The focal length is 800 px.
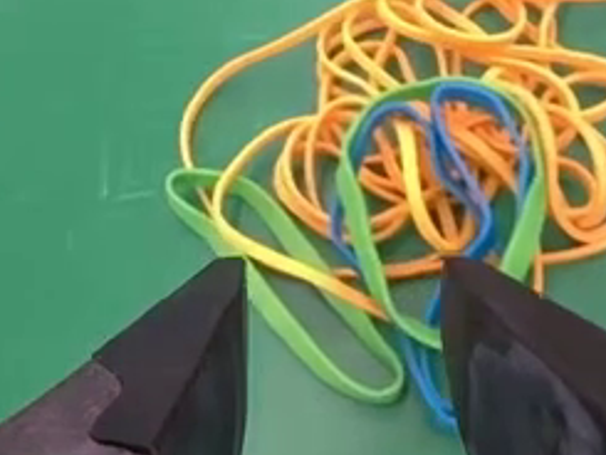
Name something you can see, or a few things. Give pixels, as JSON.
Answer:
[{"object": "green band", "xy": [523, 221]}]

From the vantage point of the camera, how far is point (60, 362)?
0.652ft

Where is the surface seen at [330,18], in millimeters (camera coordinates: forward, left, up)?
(225, -8, 60)

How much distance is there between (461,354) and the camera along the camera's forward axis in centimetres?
9.9

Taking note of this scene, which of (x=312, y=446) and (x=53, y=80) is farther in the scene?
(x=53, y=80)

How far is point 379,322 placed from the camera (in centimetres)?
19.0

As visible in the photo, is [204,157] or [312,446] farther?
[204,157]

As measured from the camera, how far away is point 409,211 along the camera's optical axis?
19.3cm

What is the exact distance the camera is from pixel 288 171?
0.205 m

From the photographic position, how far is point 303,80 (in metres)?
0.230

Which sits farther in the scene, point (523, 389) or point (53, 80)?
point (53, 80)

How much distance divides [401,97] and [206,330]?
12.3 centimetres

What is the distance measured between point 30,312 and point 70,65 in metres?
0.084

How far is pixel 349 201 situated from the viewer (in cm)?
18.7

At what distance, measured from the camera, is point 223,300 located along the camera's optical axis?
0.297 ft

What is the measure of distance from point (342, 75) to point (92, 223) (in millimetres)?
79

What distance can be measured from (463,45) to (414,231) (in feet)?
0.170

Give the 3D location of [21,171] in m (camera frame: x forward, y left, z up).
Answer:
(0.230, 0.083, 0.016)
